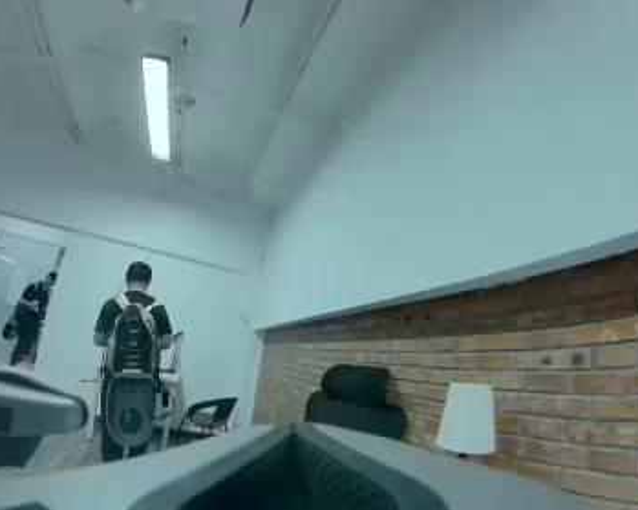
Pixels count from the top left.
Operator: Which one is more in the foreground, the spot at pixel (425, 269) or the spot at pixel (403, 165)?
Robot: spot at pixel (425, 269)
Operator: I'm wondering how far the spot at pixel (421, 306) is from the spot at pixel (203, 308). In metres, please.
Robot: 2.74
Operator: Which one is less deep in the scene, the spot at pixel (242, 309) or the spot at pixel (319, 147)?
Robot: spot at pixel (319, 147)
